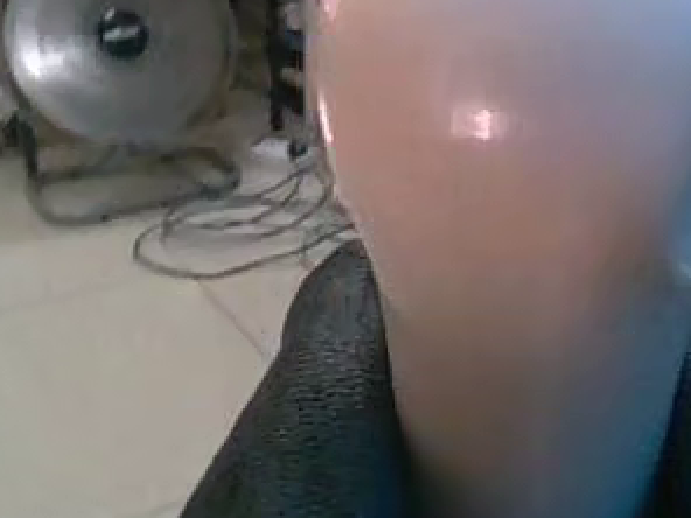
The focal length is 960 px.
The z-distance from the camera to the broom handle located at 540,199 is 6 cm.
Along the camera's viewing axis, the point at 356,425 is 7 cm out.
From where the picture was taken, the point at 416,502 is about 7 cm away.
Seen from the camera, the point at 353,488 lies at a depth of 6 cm.
